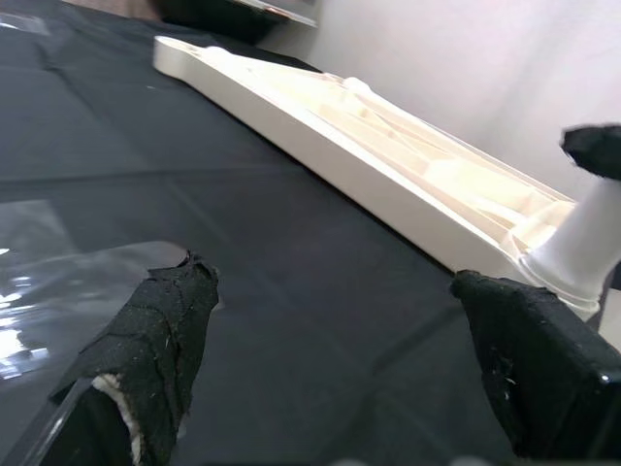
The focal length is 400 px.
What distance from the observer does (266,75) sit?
471 mm

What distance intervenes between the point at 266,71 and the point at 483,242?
0.349 m

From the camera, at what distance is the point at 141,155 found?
0.823 feet

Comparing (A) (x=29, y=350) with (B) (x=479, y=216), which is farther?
(B) (x=479, y=216)

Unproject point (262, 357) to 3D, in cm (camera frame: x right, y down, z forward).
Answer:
(-2.0, 4.7, 14.8)

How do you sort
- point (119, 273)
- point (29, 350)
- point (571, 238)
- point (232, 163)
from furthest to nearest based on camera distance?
point (232, 163)
point (571, 238)
point (119, 273)
point (29, 350)

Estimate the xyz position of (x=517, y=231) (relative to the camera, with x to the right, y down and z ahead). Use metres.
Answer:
(0.135, 0.000, 0.266)

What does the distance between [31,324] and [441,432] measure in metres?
0.147

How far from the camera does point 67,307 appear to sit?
13.6 centimetres

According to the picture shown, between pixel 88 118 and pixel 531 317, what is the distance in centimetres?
29.1

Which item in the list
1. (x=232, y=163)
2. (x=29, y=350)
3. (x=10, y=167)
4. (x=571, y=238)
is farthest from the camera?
(x=232, y=163)

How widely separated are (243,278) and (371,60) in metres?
0.741

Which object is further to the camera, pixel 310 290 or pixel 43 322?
pixel 310 290

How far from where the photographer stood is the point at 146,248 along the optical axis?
178 mm

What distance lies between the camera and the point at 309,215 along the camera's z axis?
0.265m

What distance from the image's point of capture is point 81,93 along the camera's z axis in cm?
30.1

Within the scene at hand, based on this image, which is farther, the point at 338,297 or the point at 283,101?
the point at 283,101

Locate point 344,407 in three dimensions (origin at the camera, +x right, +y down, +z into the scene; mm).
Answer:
(10, 63, 142)

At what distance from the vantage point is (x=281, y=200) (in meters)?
0.269

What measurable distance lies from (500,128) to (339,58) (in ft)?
1.202

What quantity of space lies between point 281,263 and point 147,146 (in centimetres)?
13.6

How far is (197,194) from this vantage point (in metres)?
0.234

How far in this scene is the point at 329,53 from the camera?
85.4 centimetres
